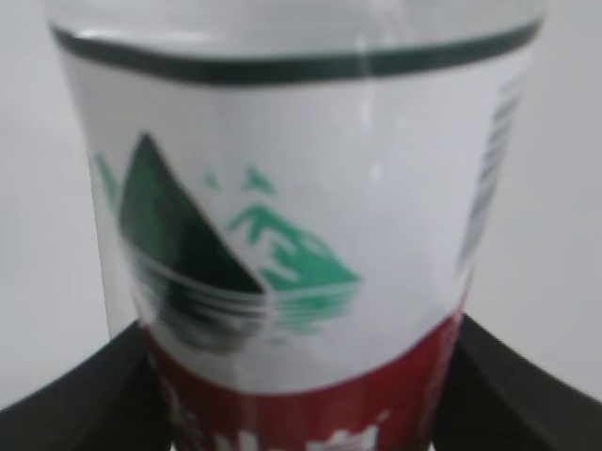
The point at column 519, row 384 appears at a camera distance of 3.0 inches.
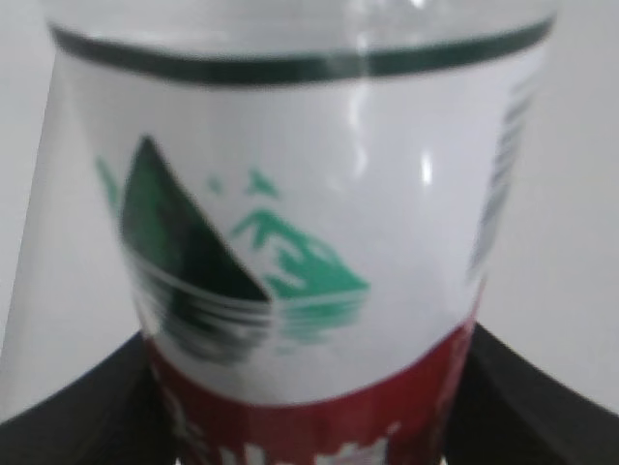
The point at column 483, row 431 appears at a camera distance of 3.3 inches.
